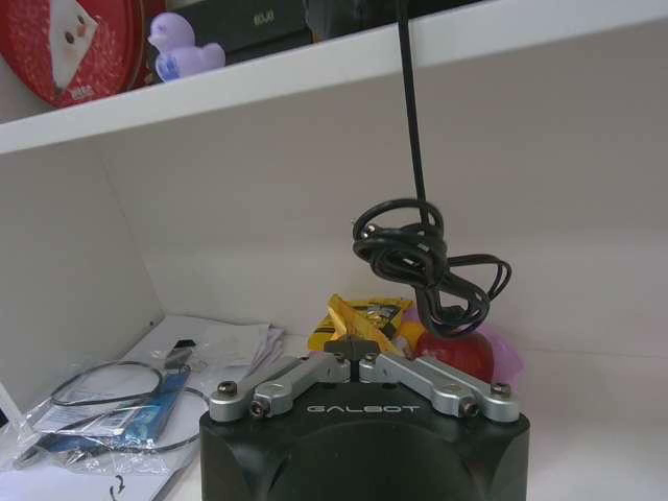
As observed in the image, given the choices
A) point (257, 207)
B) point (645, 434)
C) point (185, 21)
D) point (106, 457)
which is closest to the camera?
point (185, 21)

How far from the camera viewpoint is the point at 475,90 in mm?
381

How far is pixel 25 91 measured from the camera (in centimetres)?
49.6

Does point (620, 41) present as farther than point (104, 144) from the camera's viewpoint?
No

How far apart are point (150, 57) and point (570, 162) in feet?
1.413

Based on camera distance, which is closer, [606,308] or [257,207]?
[606,308]

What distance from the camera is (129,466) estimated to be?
1.351 ft

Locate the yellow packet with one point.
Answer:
(366, 313)

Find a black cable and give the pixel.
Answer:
(418, 251)

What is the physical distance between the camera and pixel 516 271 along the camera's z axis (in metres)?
0.444

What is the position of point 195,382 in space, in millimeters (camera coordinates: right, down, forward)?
(-165, 159, 501)

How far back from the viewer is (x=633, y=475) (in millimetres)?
325

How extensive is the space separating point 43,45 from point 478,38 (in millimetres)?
481

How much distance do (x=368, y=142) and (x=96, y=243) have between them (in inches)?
16.24

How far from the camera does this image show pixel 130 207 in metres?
0.609

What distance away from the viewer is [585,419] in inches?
14.89

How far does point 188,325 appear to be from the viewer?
63.6 centimetres

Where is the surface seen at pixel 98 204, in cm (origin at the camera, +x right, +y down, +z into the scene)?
(-33.1, -7.1, 58.2)

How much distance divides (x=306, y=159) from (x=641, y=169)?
1.071 ft
